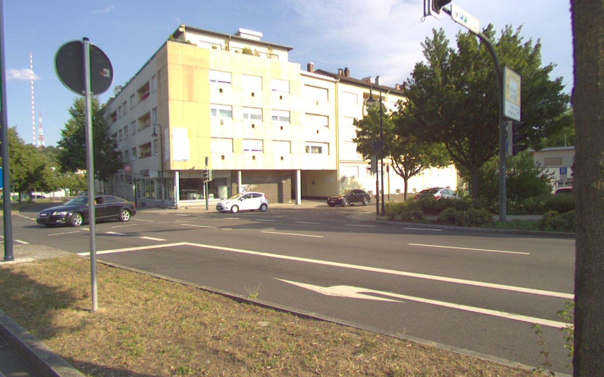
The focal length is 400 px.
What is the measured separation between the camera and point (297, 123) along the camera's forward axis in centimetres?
3849

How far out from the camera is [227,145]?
114ft

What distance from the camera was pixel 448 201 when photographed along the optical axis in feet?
62.0

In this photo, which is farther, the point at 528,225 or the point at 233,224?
the point at 233,224

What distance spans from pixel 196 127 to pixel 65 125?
1174 inches

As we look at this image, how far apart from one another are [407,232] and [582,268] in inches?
263

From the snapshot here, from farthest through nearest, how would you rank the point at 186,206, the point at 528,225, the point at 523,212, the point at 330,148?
the point at 330,148
the point at 186,206
the point at 523,212
the point at 528,225

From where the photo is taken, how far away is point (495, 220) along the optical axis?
550 inches

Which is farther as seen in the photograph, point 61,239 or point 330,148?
point 330,148

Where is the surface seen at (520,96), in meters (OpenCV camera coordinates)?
(7.92, -3.24, 14.19)

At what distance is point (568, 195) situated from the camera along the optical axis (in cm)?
1509

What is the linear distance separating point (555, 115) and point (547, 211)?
447cm

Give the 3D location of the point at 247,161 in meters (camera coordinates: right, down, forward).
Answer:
(-4.75, -2.35, 35.66)

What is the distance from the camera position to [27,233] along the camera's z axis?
650 inches

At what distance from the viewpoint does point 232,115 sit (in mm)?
34939

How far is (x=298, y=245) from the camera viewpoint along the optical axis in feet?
35.6

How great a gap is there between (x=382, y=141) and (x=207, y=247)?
17.1 m

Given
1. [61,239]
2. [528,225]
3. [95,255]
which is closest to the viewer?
[95,255]

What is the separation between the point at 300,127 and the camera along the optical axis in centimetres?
3866

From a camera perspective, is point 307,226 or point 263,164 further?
point 263,164

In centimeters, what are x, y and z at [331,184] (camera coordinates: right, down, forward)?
(317, -46, 4342)

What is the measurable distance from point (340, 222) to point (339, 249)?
9083 millimetres

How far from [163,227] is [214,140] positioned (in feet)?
56.0
